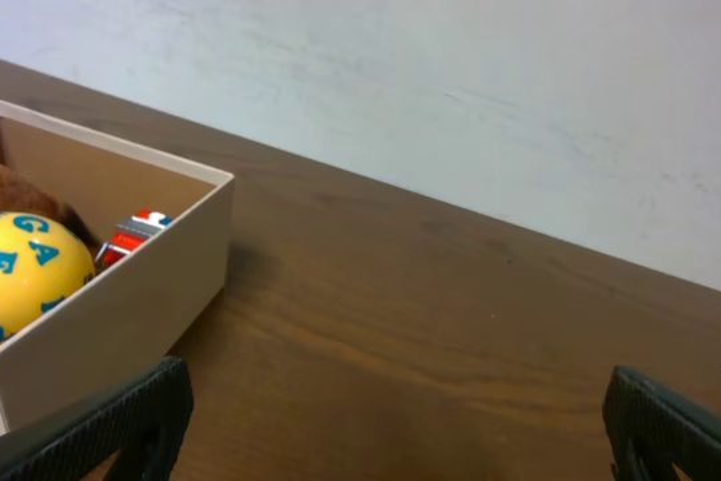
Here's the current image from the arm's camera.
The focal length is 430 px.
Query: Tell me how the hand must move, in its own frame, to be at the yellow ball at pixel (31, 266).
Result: 0.162 m left; 0.020 m down; 0.097 m forward
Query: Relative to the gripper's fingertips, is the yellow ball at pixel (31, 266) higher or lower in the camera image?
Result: Higher
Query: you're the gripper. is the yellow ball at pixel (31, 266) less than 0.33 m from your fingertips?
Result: Yep
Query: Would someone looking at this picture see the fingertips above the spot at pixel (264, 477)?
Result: Yep
